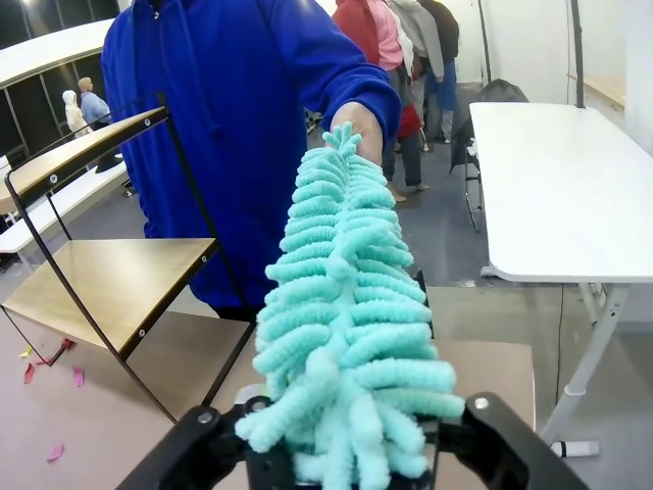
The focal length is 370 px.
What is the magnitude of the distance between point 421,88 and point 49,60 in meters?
5.731

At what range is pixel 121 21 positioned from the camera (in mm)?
454

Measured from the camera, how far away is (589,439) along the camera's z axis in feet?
2.933

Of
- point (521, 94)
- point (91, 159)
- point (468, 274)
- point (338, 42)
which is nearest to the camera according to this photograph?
point (91, 159)

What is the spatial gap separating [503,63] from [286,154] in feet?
11.126

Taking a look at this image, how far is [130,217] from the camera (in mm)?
3251

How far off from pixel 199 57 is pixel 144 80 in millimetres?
103

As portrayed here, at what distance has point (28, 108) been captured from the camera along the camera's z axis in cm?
421.1

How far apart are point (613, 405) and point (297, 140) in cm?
136.0

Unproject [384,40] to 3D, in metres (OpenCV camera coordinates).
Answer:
(0.344, -1.299, 1.945)

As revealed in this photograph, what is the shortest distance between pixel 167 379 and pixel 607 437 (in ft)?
4.345

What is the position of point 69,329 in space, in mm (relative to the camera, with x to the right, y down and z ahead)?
(-311, 90, 359)

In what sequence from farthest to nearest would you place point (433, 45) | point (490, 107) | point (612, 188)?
point (433, 45) > point (490, 107) > point (612, 188)

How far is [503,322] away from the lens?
1.439 m

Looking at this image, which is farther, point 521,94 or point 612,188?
point 521,94

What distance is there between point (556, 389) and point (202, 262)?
130.0 cm

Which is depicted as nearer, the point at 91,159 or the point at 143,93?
the point at 91,159

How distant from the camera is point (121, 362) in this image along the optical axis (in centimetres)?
31.1

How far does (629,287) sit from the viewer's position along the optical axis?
1.692 feet

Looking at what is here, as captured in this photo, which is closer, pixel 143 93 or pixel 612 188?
pixel 143 93

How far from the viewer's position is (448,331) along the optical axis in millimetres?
1487

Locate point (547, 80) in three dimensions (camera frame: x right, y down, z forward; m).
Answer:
(2.135, -1.694, 2.822)

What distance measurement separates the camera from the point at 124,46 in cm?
45.5
